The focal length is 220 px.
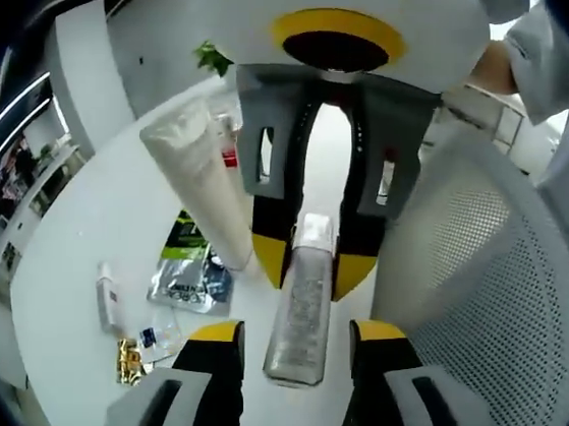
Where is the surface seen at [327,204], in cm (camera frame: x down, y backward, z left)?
(-1.1, -29.1, -5.8)

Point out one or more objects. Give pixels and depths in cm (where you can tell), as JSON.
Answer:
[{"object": "bench", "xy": [66, 285]}, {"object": "white tube", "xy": [203, 179], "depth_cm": 13.0}]

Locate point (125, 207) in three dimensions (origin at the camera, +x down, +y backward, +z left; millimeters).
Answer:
(-18, -354, 324)

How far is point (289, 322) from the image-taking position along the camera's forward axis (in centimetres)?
9.3

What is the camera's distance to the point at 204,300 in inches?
8.34

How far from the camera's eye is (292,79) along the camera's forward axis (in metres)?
0.076

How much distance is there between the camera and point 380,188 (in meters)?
0.090

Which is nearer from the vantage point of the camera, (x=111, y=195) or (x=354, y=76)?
(x=354, y=76)

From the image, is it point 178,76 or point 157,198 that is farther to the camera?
point 178,76

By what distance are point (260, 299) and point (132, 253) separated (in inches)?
8.74

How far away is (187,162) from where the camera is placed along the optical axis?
11.5cm

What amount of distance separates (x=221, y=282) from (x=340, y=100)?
21.2 cm

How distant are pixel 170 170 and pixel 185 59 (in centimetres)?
269.8

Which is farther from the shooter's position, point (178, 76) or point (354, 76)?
point (178, 76)

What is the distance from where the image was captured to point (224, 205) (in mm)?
154

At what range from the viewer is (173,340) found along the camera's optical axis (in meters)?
0.183

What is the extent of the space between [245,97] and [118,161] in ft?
2.334

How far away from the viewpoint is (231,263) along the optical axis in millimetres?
192
